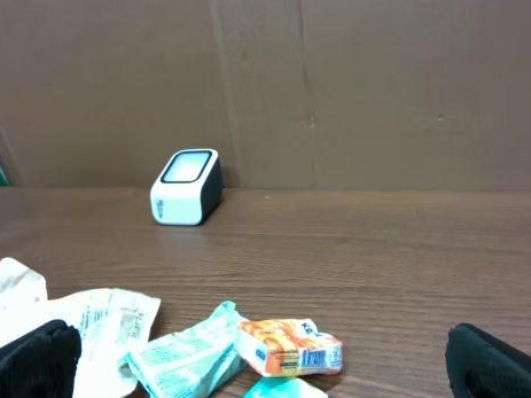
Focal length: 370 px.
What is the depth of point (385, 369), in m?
0.30
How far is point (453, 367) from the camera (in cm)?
9.1
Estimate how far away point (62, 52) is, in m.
0.72
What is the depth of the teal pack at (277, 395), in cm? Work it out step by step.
Physical span ≈ 5.7 cm
Edge pixels: (246, 395), (326, 395)
Span in pixels = 326 - 246 = 80 px
Depth = focal length × physical span / span in pixels = 370 × 5.7 / 80 = 26.4 cm
